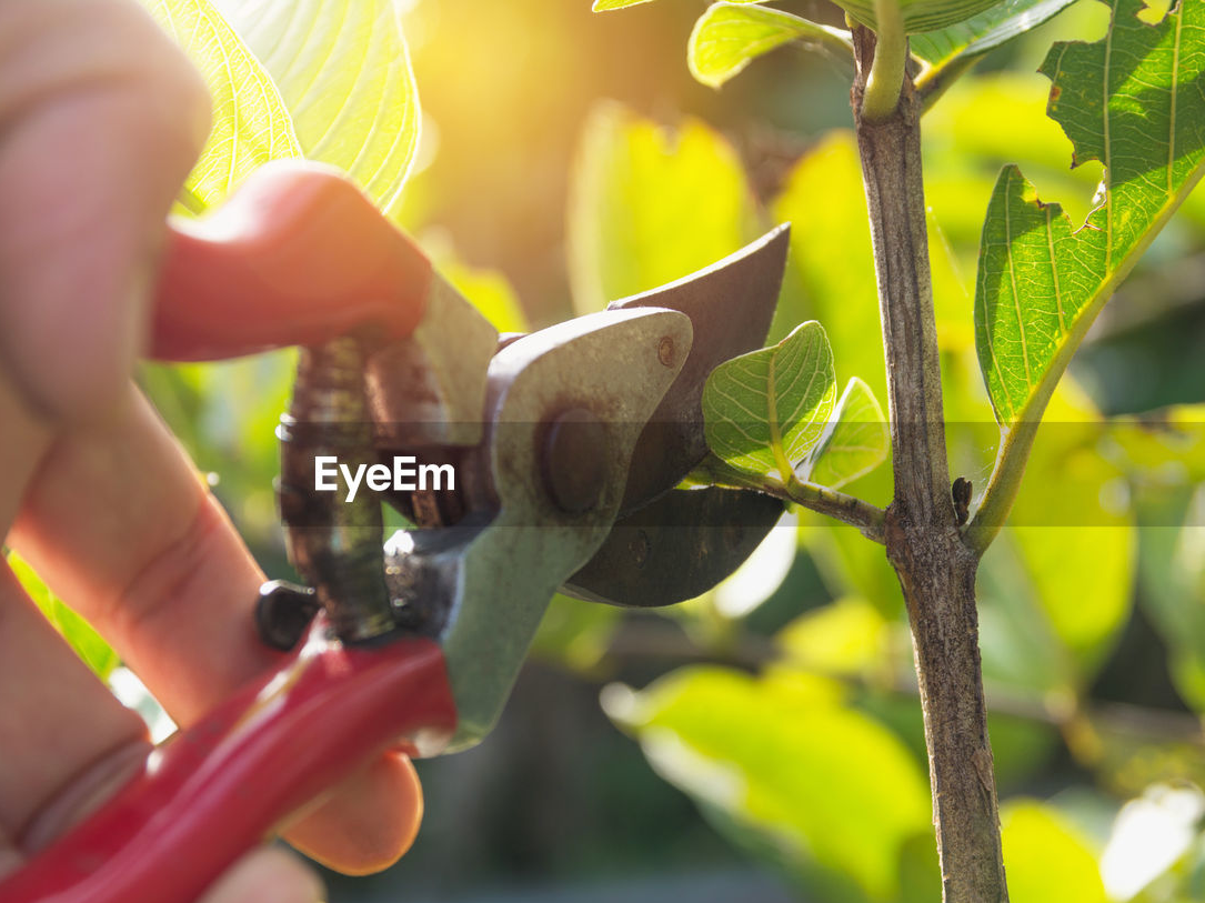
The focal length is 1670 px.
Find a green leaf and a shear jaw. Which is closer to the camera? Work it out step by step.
Green leaf: pixel (784, 770), depth ≈ 31.9 cm
Shear jaw: pixel (535, 497), depth ≈ 20.3 cm
Comparison: 20.3 < 31.9
Closer: shear jaw
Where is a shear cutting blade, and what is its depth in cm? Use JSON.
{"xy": [675, 444], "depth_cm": 21.9}
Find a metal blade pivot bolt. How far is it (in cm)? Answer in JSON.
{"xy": [575, 460], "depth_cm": 20.3}
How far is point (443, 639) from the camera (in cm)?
19.3
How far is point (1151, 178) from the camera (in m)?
0.196
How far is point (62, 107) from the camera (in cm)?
15.7
